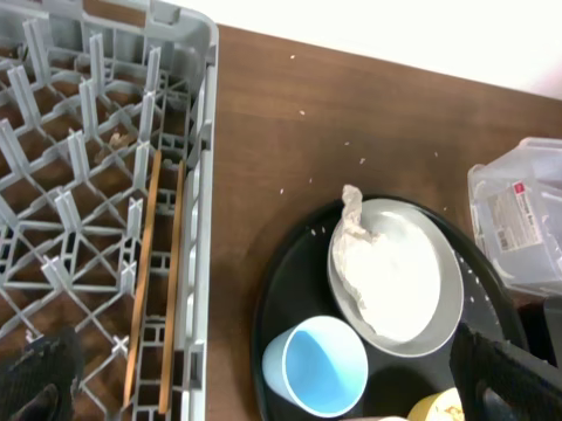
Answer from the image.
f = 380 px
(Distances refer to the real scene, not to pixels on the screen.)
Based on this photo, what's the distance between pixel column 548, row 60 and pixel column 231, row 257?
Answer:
677 millimeters
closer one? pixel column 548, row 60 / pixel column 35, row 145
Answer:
pixel column 35, row 145
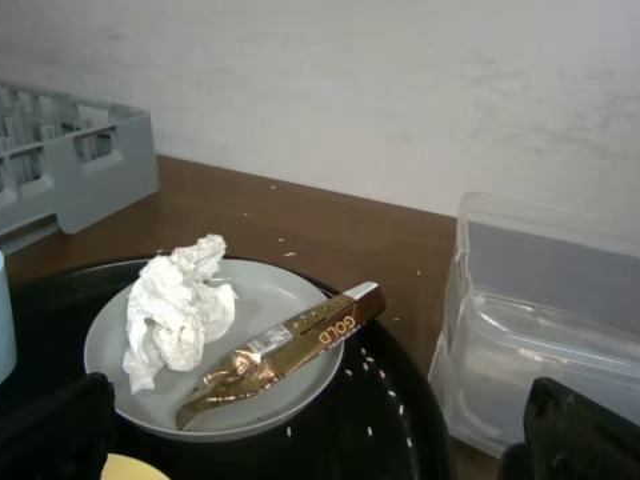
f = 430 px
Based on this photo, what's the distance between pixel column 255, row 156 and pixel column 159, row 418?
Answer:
456 millimeters
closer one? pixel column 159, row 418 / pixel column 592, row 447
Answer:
pixel column 592, row 447
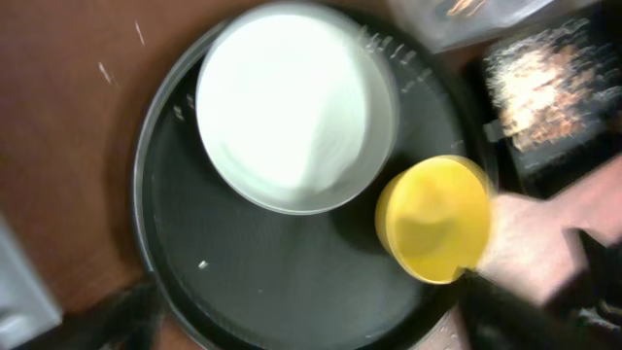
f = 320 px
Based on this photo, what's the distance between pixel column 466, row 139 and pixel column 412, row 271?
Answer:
174 millimeters
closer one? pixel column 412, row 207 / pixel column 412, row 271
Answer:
pixel column 412, row 271
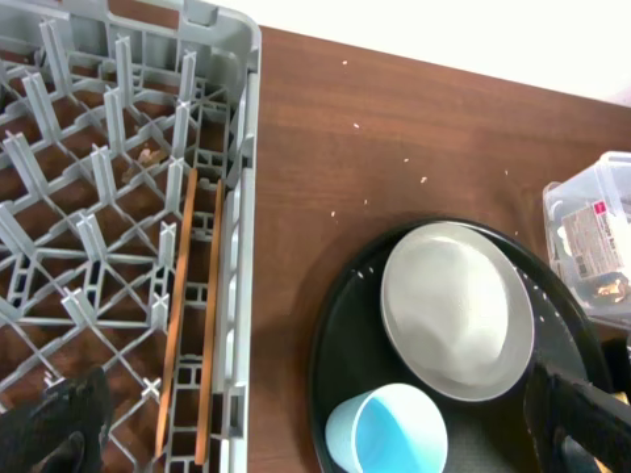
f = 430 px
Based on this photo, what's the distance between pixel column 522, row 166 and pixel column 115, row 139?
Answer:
520 millimeters
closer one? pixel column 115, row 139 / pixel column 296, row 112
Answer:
pixel column 115, row 139
